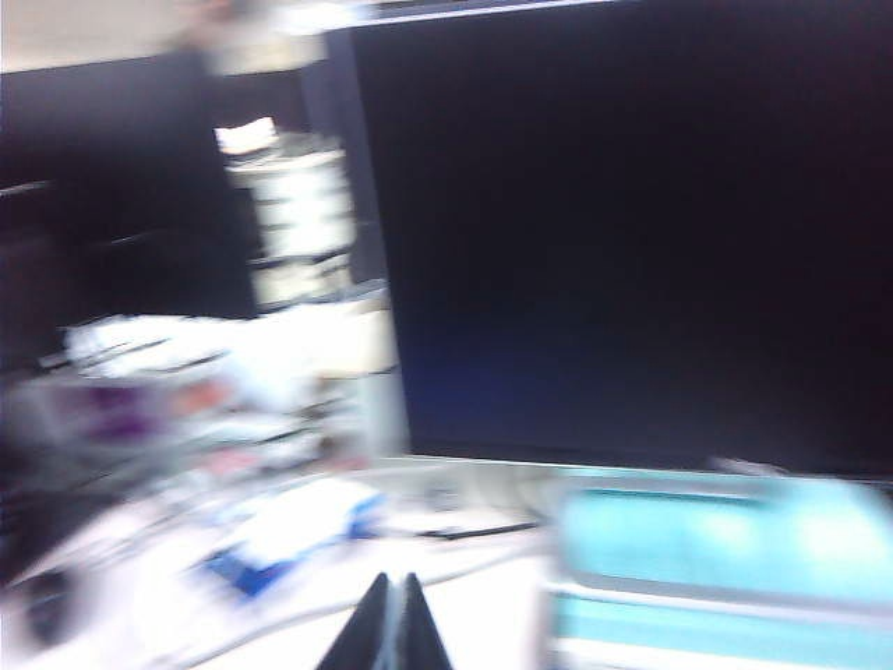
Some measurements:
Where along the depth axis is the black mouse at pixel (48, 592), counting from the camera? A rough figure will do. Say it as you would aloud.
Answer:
sixty-one centimetres
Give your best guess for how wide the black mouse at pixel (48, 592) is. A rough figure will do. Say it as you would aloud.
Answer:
five centimetres
